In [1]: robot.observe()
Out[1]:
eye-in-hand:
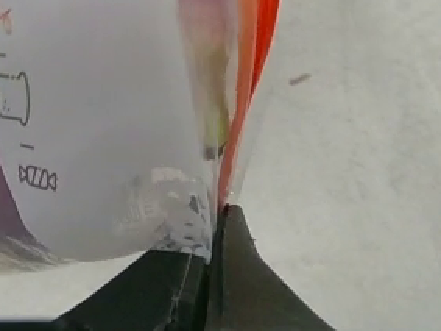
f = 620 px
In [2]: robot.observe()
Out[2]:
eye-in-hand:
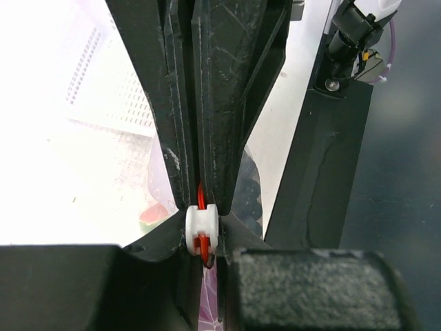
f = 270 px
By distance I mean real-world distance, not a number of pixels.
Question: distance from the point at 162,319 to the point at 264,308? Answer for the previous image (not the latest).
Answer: About 0.014 meters, straight-line.

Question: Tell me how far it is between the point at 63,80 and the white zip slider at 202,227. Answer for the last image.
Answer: Just about 0.577 meters.

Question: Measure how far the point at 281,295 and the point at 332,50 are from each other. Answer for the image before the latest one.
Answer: The distance is about 0.270 meters.

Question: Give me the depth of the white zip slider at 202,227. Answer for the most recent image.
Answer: The depth is 0.089 meters.

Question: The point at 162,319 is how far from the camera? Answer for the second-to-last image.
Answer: 0.081 meters.

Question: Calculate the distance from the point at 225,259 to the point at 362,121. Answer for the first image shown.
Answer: Best guess: 0.261 meters.

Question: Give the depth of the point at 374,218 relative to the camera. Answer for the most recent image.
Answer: About 0.502 meters.

